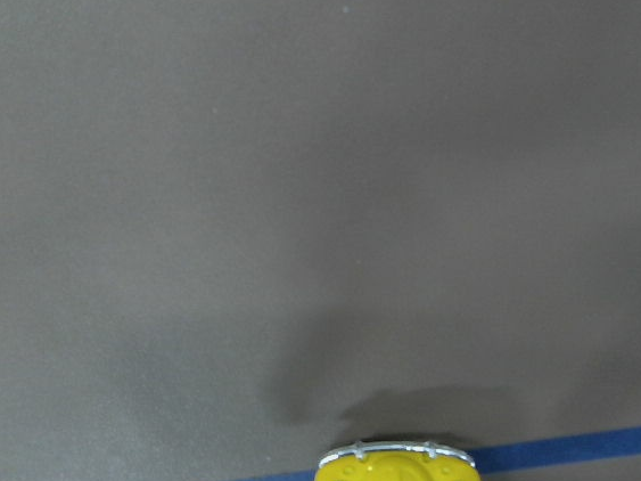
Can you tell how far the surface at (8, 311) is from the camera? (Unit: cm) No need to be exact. 16 centimeters
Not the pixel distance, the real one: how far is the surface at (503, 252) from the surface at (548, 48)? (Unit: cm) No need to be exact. 5 centimeters
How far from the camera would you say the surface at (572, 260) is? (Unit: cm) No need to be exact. 14 centimeters
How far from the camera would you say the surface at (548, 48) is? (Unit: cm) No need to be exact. 12 centimeters
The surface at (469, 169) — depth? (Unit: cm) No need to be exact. 13 centimeters
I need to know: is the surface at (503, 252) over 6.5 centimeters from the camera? yep
